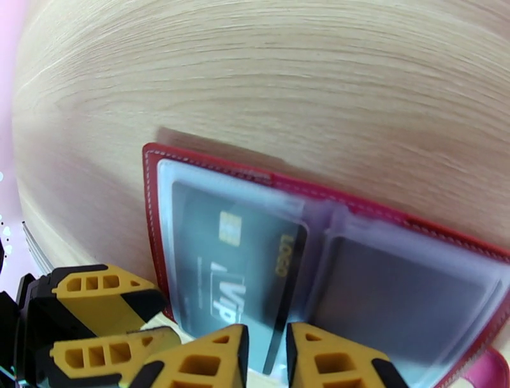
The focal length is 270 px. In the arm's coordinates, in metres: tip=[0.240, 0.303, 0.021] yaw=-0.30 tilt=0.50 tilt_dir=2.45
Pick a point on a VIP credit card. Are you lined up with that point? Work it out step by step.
VIP credit card: pixel (236, 267)
Going straight down, the gripper lands at: (278, 324)
Error right in the image ~ -0.017 m
Error up in the image ~ 0.022 m
Image right, in the arm's axes = (cos(yaw), sin(yaw)) = (cos(-0.30), sin(-0.30)) = (0.955, -0.296)
Image up, in the arm's axes = (-sin(yaw), cos(yaw)) = (0.296, 0.955)
Move = error right * image right + error up * image up = -0.017 * (0.955, -0.296) + 0.022 * (0.296, 0.955) = (-0.010, 0.026) m
New position = tip + move = (0.240, 0.303) + (-0.010, 0.026) = (0.230, 0.329) m
Length of the move = sqrt((-0.010)**2 + 0.026**2) = 0.028 m
Lined up (within 0.02 m)? 0.028 >= 0.02, so no
